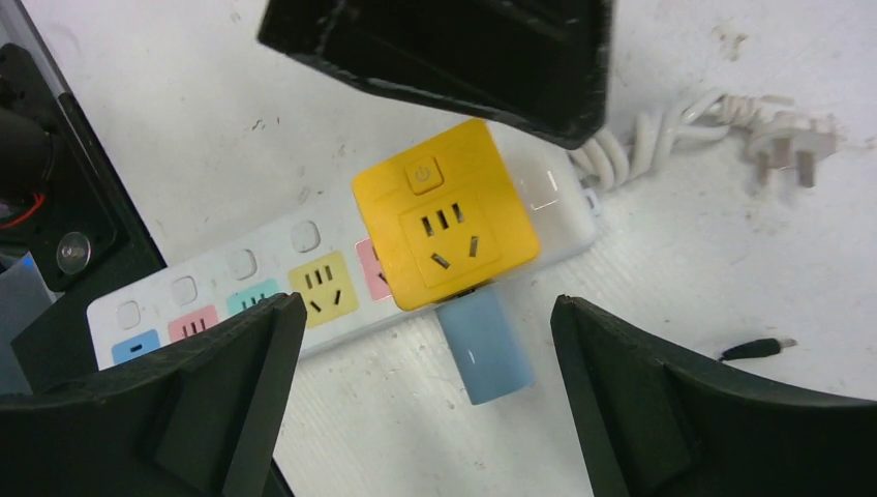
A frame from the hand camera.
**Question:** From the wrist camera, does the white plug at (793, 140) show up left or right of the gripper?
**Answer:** right

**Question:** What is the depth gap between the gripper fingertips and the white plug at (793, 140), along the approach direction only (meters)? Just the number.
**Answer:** 0.092

